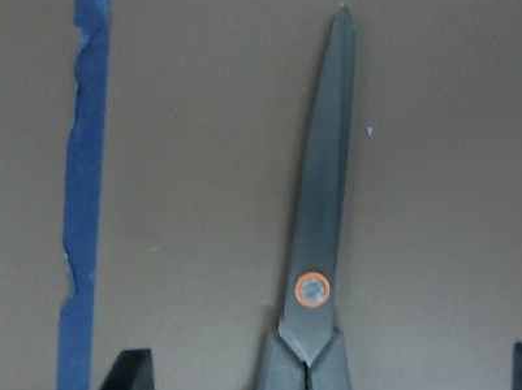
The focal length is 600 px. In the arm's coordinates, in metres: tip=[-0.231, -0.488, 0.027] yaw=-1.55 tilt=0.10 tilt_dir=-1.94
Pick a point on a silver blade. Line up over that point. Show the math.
Silver blade: pixel (305, 328)
Where the gripper would land: (318, 325)
Gap right in the image ~ -0.004 m
Gap up in the image ~ -0.001 m
Image right, in the arm's axes = (cos(yaw), sin(yaw)) = (cos(-1.55), sin(-1.55)) = (0.021, -1.000)
Image up, in the arm's axes = (-sin(yaw), cos(yaw)) = (1.000, 0.021)
Move = gap right * image right + gap up * image up = -0.004 * (0.021, -1.000) + (-0.001) * (1.000, 0.021) = (-0.001, 0.004) m
New position = tip + move = (-0.231, -0.488) + (-0.001, 0.004) = (-0.232, -0.484) m
Distance to move = sqrt((-0.001)**2 + 0.004**2) = 0.004 m
Lined up before the move (within 0.02 m)? 0.004 < 0.02, so yes
